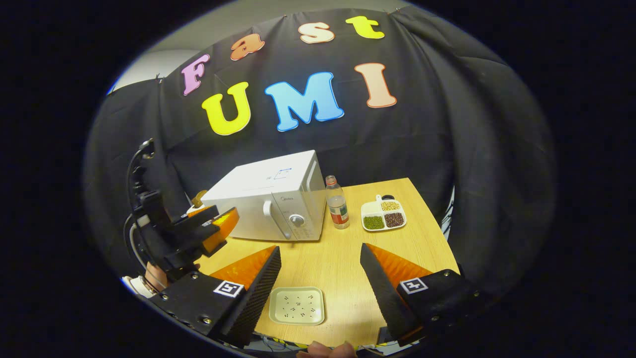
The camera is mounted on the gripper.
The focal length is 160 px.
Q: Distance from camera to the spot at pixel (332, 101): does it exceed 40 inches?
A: No.
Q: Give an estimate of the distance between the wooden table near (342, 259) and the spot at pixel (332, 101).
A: It's about 28.9 inches.
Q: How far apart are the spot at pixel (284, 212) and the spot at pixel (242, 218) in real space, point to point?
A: That's roughly 6.5 inches.
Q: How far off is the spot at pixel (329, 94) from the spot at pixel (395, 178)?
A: They're about 23.9 inches apart.
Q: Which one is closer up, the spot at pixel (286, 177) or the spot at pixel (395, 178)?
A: Should be the spot at pixel (286, 177).
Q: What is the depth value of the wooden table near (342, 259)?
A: Its depth is about 16.0 inches.
